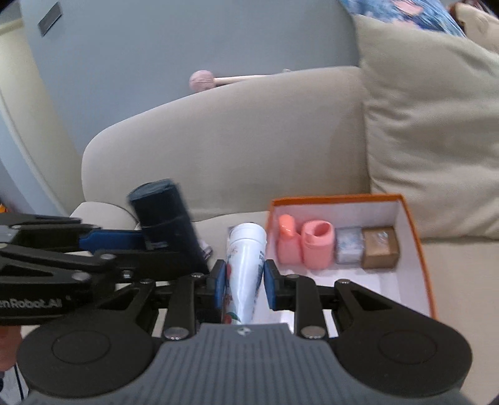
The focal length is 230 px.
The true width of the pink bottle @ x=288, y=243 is 4 centimetres.
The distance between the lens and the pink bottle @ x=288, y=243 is 37 centimetres.
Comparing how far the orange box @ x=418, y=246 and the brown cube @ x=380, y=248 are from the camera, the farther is the brown cube.
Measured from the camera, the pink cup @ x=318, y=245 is 34 centimetres away.
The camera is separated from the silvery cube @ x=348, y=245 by 36 centimetres.
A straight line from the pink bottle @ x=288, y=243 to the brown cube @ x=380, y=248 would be 16 centimetres long.
